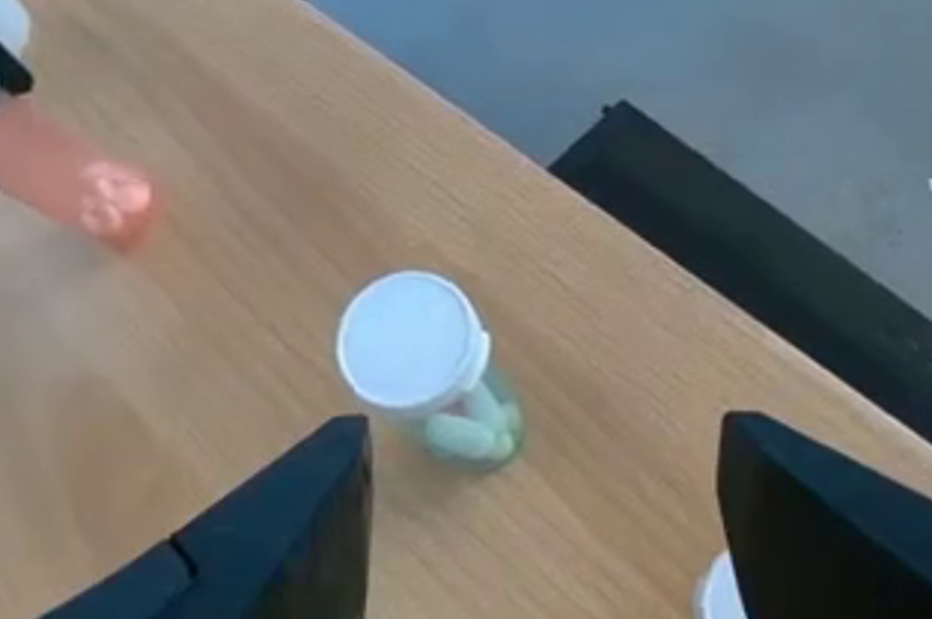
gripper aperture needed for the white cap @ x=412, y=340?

around 1.0 inches

